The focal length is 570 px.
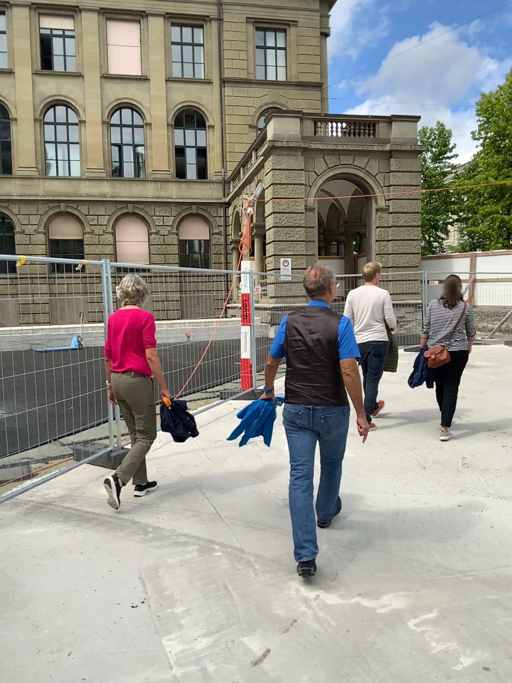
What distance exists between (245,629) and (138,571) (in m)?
0.88

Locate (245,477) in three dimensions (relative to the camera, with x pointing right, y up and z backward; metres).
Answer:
(-0.10, -1.17, -4.80)

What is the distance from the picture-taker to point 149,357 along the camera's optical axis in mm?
4383

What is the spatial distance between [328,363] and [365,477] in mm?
1872

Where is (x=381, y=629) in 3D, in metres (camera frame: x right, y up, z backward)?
(0.57, -1.32, -2.59)

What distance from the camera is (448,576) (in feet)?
9.92

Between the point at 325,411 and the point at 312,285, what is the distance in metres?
0.72

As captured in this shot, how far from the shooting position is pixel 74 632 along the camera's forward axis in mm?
2703

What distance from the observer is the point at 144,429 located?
173 inches

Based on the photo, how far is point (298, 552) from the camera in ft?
10.0

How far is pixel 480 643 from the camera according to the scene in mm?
2455

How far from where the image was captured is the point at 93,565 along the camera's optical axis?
132 inches

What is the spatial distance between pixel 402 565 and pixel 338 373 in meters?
1.12

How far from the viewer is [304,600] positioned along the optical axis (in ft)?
9.37

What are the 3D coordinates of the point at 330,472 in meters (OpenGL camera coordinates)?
(0.47, -0.85, -3.64)

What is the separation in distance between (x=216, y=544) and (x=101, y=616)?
2.96 ft

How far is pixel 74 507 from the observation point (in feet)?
14.4
